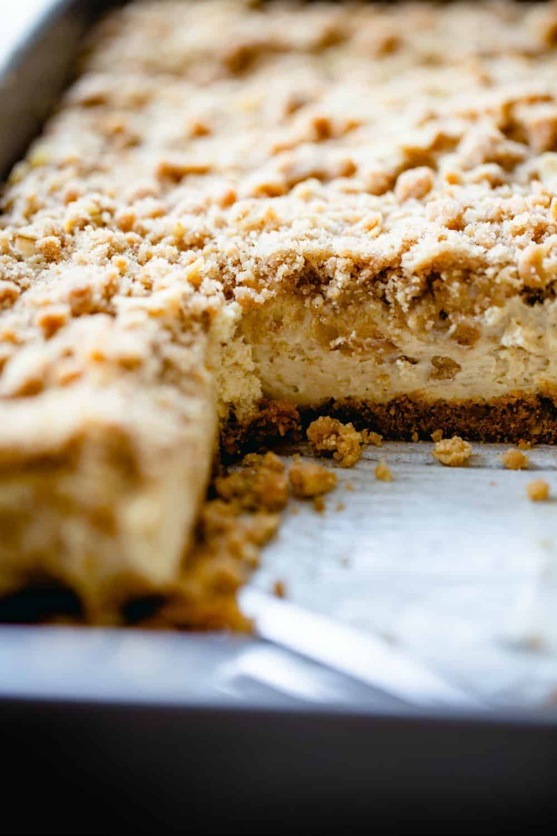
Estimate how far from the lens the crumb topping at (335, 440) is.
Somewhere near 28.3cm.

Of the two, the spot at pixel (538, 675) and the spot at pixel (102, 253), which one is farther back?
The spot at pixel (102, 253) is the farther one.

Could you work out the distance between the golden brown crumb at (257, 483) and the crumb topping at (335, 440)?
Straight line: 2.6cm.

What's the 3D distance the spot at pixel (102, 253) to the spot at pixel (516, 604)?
About 12.5cm apart.

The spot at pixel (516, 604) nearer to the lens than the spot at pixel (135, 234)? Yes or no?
yes

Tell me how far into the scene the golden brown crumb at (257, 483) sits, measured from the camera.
26.7cm.

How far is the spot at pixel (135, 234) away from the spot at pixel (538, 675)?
It's about 14.0cm.

